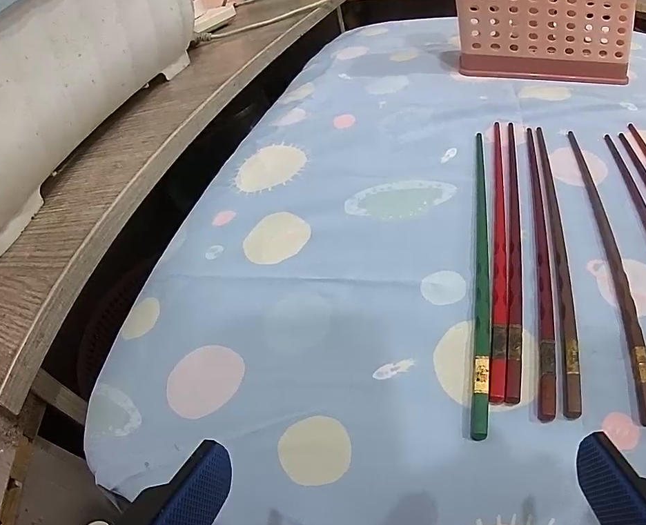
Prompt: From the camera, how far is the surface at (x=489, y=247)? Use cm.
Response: 23.4 cm

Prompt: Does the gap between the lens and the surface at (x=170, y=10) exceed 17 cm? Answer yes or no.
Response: Yes

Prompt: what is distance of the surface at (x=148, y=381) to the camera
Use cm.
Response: 23.4 cm

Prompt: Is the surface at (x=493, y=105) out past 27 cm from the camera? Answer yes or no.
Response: Yes

